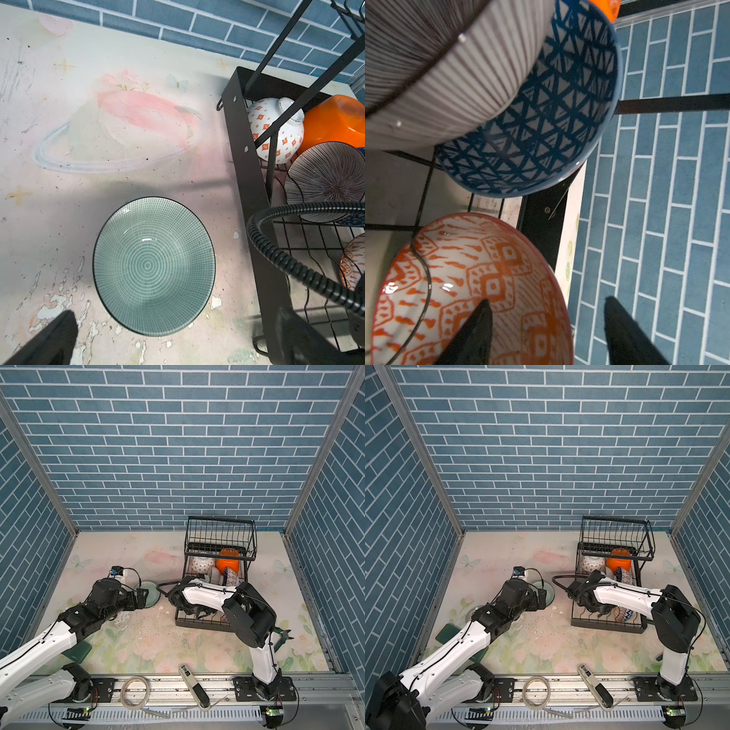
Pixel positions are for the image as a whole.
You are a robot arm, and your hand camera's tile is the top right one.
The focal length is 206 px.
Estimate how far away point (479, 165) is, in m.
0.142
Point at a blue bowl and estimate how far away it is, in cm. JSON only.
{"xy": [542, 126], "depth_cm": 15.7}
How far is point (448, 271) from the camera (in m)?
0.135
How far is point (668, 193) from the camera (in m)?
0.431
